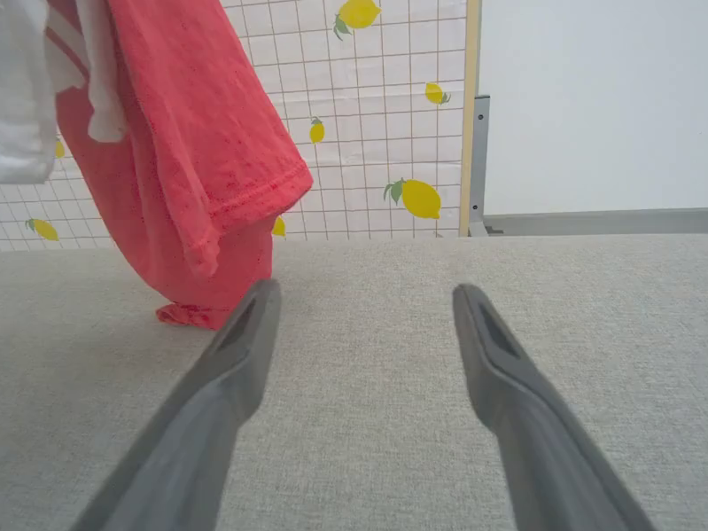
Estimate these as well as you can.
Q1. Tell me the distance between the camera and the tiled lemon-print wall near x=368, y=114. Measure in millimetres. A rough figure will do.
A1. The tiled lemon-print wall near x=368, y=114 has a depth from the camera of 766 mm.

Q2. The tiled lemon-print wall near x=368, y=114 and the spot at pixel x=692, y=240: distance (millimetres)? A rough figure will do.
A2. The Euclidean distance from the tiled lemon-print wall near x=368, y=114 to the spot at pixel x=692, y=240 measures 533 mm.

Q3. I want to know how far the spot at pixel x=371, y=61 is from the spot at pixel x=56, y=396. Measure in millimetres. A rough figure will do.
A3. From the spot at pixel x=371, y=61 to the spot at pixel x=56, y=396 it is 661 mm.

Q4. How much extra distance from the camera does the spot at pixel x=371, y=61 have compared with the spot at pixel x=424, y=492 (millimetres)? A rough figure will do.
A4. The distance from the camera to the spot at pixel x=371, y=61 exceeds that to the spot at pixel x=424, y=492 by 524 mm.

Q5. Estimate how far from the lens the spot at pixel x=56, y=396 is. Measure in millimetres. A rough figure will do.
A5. The distance between the lens and the spot at pixel x=56, y=396 is 253 mm.

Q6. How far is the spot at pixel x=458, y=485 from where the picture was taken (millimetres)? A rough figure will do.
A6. The distance from the camera to the spot at pixel x=458, y=485 is 198 mm.

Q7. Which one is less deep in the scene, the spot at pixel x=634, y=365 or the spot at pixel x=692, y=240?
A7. Checking the spot at pixel x=634, y=365 against the spot at pixel x=692, y=240, the one with less depth is the spot at pixel x=634, y=365.

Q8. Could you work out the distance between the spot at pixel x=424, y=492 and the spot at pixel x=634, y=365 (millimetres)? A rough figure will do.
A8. The real-world distance between the spot at pixel x=424, y=492 and the spot at pixel x=634, y=365 is approximately 150 mm.

